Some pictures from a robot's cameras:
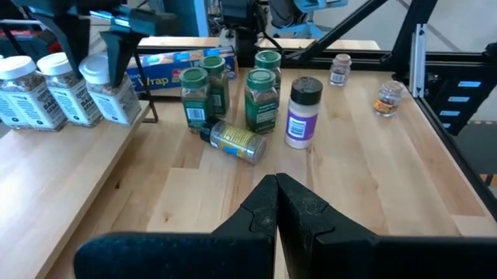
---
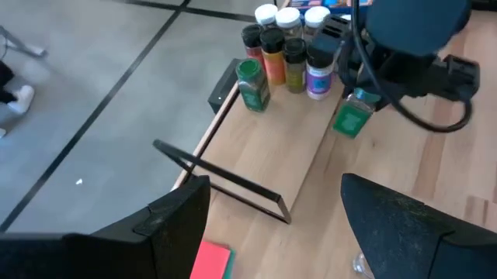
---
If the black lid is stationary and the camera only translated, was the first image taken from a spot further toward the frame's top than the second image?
Yes
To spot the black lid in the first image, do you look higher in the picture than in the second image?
No
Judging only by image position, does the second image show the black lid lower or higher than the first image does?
Higher
